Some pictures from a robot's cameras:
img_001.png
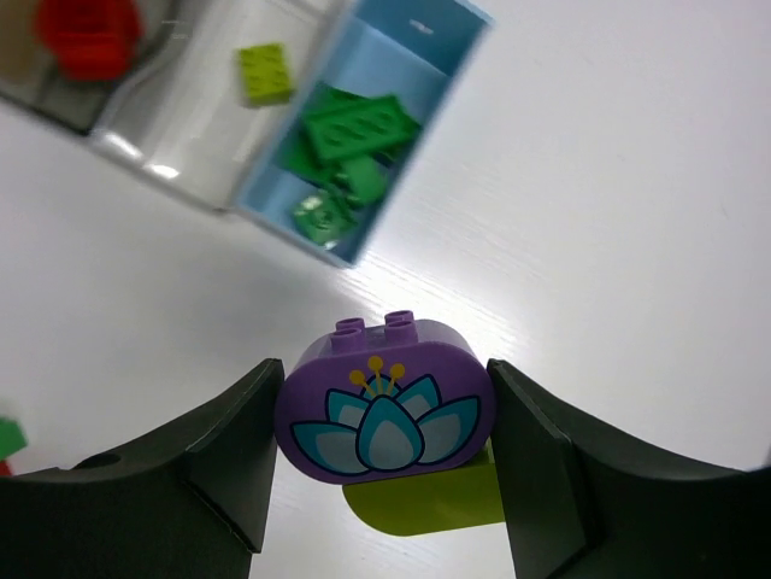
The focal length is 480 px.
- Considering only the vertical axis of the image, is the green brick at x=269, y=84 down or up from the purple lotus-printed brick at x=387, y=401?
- Up
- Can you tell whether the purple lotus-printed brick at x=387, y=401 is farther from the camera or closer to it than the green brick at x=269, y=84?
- Closer
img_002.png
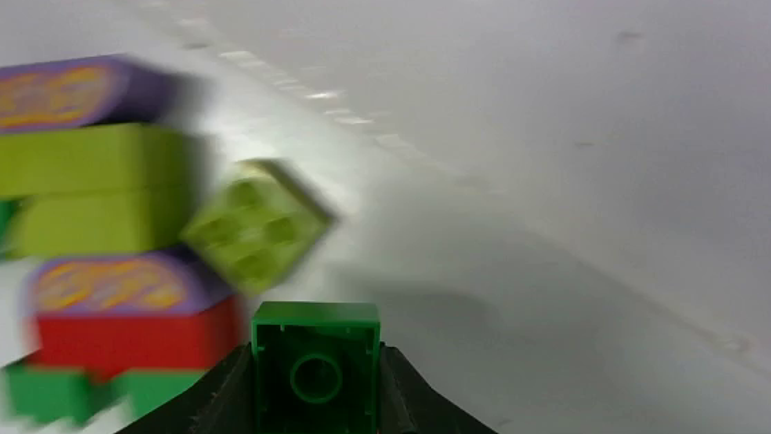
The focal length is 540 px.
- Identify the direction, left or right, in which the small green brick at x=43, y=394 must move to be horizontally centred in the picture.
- Right
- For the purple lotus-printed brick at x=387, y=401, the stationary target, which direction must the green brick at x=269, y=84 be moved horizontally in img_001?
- Right
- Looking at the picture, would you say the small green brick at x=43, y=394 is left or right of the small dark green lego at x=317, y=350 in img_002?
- Left
